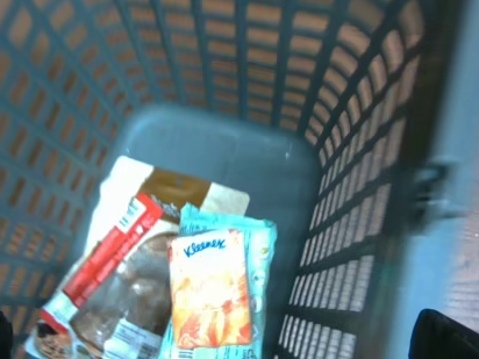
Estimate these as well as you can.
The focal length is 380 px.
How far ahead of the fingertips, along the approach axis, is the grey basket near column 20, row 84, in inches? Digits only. 8.9
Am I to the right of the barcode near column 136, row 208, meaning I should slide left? Yes
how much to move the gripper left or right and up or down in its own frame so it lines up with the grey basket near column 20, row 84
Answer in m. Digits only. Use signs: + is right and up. (-0.140, 0.024)
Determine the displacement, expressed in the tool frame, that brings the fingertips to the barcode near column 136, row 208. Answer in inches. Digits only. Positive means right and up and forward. (-2.7, -4.3, 10.8)
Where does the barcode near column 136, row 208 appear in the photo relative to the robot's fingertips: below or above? Above
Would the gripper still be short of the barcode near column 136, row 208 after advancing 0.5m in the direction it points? No
